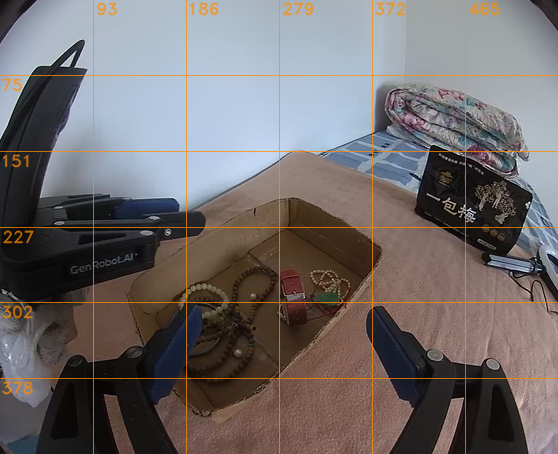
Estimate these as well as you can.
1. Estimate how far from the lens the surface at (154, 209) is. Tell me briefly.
Maybe 17.0 centimetres.
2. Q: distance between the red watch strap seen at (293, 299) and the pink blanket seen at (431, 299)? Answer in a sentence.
They're about 20.5 centimetres apart.
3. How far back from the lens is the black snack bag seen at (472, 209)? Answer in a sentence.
The camera is 32.0 centimetres from the black snack bag seen at (472, 209).
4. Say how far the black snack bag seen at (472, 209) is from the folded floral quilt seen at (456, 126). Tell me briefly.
72.3 centimetres or so.
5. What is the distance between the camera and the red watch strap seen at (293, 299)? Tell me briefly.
About 21.1 centimetres from the camera.
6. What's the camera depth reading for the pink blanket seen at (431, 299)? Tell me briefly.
Approximately 25.8 centimetres.
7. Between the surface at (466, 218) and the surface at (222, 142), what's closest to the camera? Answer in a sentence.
The surface at (466, 218) is closer.
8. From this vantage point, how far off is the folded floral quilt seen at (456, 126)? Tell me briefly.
Roughly 72.8 centimetres.
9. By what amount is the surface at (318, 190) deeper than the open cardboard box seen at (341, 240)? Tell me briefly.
Roughly 18.2 centimetres farther from the camera.
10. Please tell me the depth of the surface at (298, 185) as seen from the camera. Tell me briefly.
Approximately 50.2 centimetres.
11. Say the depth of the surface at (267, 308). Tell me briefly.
26.1 centimetres, roughly.
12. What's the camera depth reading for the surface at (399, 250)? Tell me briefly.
Close to 33.9 centimetres.
